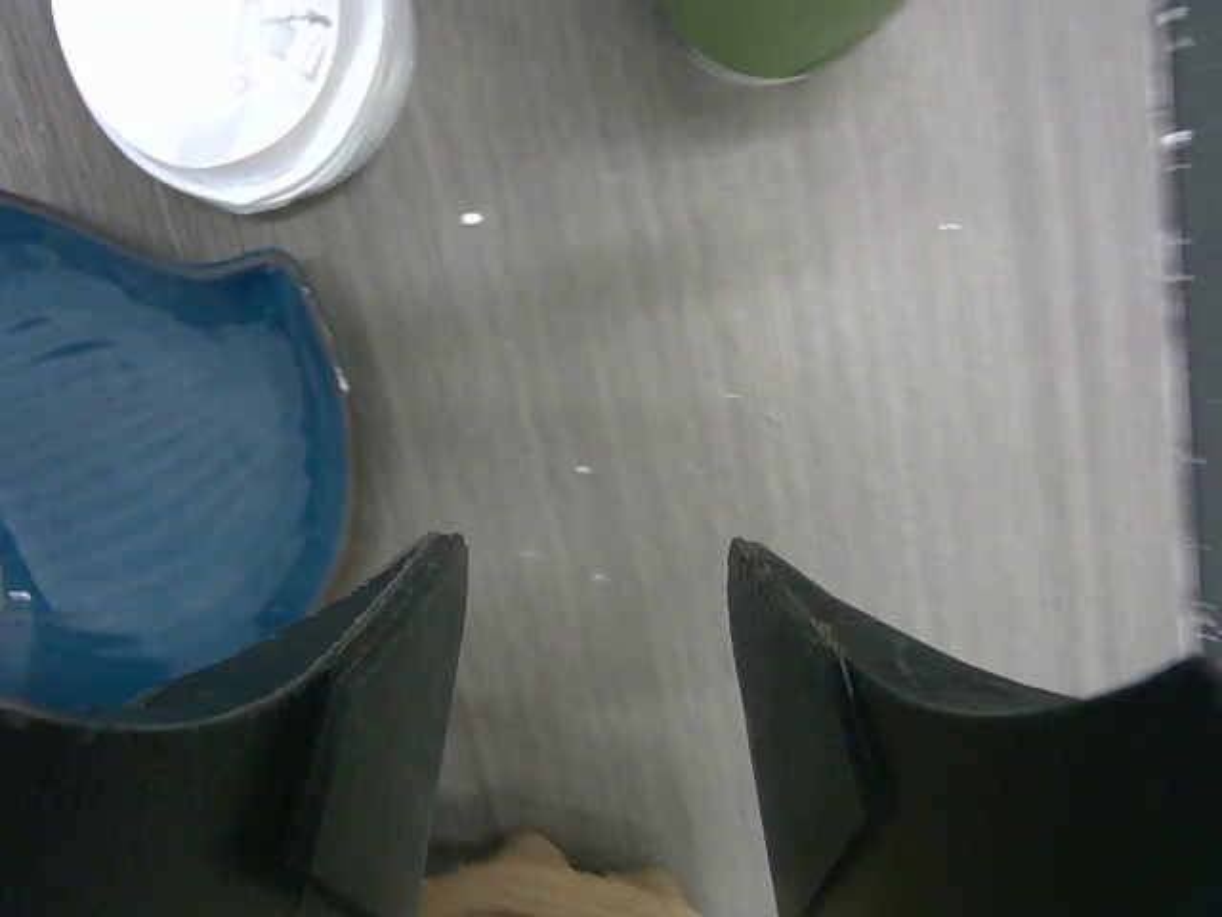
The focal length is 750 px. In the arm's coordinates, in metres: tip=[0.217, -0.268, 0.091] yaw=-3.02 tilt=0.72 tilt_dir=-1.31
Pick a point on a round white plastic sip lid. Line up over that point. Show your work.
Round white plastic sip lid: at (201, 81)
Going straight down, the gripper lands at: (629, 478)
Error right in the image ≈ -0.106 m
Error up in the image ≈ 0.106 m
Image right, in the arm's axes = (cos(yaw), sin(yaw)) = (cos(-3.02), sin(-3.02)) = (-0.993, -0.121)
Image up, in the arm's axes = (-sin(yaw), cos(yaw)) = (0.121, -0.993)
Move = error right · image right + error up · image up = -0.106 · (-0.993, -0.121) + 0.106 · (0.121, -0.993) = (0.118, -0.092) m
Goal = tip + move = (0.217, -0.268) + (0.118, -0.092) = (0.335, -0.360) m
Length of the move = √(0.118² + (-0.092)²) = 0.150 m
Lined up to begin with (within 0.02 m)? 0.150 ≥ 0.02, so no
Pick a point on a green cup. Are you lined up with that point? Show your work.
Green cup: at (760, 42)
Going straight down, the gripper lands at: (629, 478)
Error right in the image ≈ 0.032 m
Error up in the image ≈ 0.106 m
Image right, in the arm's axes = (cos(yaw), sin(yaw)) = (cos(-3.02), sin(-3.02)) = (-0.993, -0.121)
Image up, in the arm's axes = (-sin(yaw), cos(yaw)) = (0.121, -0.993)
Move = error right · image right + error up · image up = 0.032 · (-0.993, -0.121) + 0.106 · (0.121, -0.993) = (-0.019, -0.109) m
Goal = tip + move = (0.217, -0.268) + (-0.019, -0.109) = (0.198, -0.377) m
Length of the move = √((-0.019)² + (-0.109)²) = 0.111 m
Lined up (within 0.02 m)? 0.111 ≥ 0.02, so no
